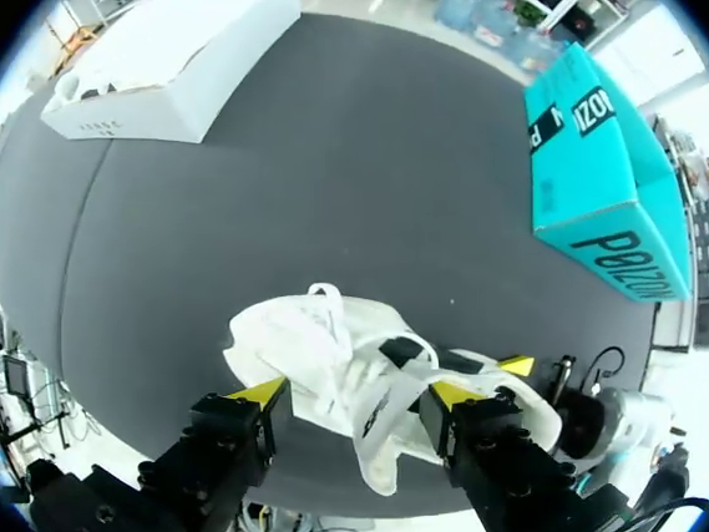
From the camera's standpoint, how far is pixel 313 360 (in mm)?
160

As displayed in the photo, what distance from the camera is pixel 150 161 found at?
0.227 metres

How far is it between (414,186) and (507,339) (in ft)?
0.662

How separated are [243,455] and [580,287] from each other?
1.416 ft

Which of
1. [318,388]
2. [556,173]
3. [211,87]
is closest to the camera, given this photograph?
[318,388]

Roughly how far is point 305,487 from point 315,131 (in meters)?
0.392

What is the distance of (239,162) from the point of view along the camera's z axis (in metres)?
0.241

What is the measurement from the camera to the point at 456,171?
269 mm

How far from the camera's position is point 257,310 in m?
0.179

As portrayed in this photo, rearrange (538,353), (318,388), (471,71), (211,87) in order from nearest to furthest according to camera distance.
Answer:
(318,388) < (211,87) < (538,353) < (471,71)

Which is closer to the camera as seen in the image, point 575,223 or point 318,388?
point 318,388

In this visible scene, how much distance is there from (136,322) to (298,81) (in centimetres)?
33.4

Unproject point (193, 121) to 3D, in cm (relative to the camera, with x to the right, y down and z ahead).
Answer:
(-16.6, -15.2, 20.5)

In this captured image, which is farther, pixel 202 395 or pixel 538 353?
pixel 538 353

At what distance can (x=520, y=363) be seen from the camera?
8.68 inches

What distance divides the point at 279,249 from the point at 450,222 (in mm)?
174

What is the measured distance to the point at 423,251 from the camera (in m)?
0.253

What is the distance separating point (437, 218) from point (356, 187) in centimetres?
8.8

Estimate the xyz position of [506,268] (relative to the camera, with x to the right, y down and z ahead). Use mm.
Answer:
(173, 1, 265)

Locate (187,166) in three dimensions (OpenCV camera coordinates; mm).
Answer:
(-184, -112, 233)

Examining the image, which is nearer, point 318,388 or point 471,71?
point 318,388

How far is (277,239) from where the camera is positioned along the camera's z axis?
0.237 meters

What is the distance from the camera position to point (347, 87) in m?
0.266
